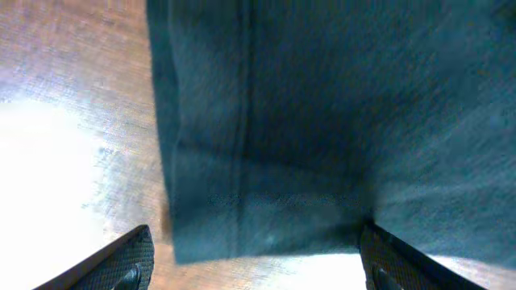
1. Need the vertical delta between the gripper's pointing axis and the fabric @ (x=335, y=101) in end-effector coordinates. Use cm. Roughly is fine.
5 up
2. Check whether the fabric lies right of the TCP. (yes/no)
yes
